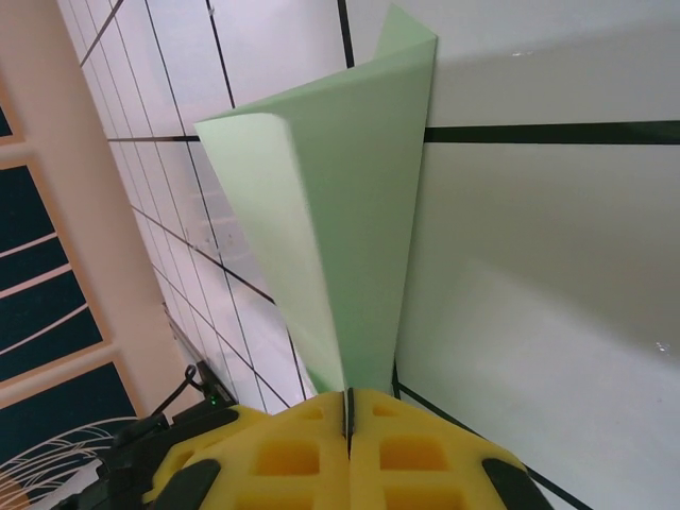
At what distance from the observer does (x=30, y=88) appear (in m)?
0.58

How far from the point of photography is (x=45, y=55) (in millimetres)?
579

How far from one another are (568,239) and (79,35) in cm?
60.9

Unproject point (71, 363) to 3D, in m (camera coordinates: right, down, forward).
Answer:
(-0.452, 0.176, 0.702)

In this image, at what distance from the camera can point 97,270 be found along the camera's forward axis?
0.68m

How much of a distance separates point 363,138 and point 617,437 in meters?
0.09

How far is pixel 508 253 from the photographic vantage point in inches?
4.14

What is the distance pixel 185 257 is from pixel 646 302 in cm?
42.2

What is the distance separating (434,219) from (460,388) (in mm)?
59

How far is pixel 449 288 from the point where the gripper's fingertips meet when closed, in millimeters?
53

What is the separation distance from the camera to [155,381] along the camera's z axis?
0.80 m

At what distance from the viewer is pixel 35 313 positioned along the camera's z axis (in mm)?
655

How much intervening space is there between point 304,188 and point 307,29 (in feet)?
0.25

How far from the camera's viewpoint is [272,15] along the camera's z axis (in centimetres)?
15.3

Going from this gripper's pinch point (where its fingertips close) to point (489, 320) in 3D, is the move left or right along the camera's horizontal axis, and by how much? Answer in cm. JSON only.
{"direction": "right", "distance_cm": 4.0}

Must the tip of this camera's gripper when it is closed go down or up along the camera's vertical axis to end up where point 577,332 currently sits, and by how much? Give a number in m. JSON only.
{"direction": "up", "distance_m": 0.018}

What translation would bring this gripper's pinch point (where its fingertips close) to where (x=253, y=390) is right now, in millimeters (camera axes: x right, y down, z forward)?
(-84, 91, 307)

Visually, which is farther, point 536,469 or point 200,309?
point 200,309

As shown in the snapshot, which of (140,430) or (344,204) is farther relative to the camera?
(140,430)

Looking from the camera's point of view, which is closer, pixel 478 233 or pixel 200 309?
pixel 478 233

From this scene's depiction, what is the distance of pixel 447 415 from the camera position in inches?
5.98

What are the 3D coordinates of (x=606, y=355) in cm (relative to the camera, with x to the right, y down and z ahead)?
(6.0, 2.1, 9.3)

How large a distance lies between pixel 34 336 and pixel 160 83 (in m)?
0.57

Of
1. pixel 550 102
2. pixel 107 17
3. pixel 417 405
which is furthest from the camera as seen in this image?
pixel 107 17

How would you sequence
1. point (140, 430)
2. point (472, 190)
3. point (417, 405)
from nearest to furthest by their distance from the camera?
point (472, 190) < point (417, 405) < point (140, 430)

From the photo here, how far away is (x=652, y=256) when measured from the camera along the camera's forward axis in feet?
0.26

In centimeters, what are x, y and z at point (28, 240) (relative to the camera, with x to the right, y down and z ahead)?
(-46.9, -2.8, 62.5)
